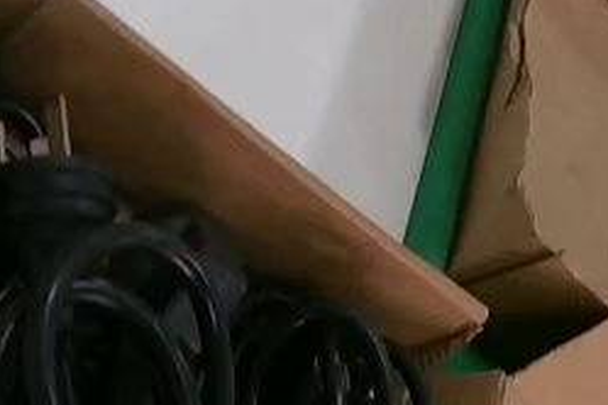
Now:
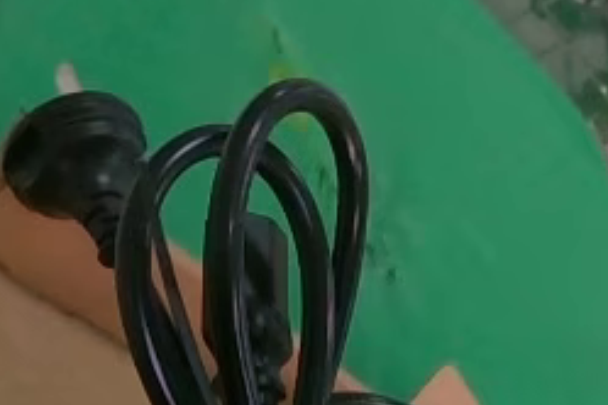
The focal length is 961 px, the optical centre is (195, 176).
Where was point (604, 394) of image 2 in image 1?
out of view
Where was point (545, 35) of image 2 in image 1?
out of view
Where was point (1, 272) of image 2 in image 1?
out of view
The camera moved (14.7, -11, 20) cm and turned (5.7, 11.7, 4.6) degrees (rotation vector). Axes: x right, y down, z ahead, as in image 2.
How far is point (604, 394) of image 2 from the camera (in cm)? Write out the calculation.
Same point in image 1: out of view, so can't triangulate
Estimated depth: about 64.2 cm
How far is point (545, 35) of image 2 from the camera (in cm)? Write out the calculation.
Same point in image 1: out of view, so can't triangulate
Estimated depth: about 356.7 cm
